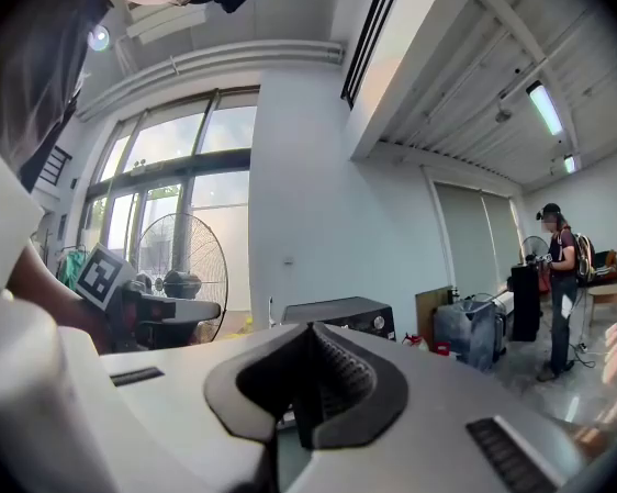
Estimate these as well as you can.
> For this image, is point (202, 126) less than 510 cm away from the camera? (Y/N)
Y.
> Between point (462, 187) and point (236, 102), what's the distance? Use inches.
Approx. 180.5 in.
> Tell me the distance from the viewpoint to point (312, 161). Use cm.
Approx. 183.3 cm.
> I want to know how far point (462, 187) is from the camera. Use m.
Approx. 2.366 m.
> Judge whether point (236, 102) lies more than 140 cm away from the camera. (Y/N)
Y.
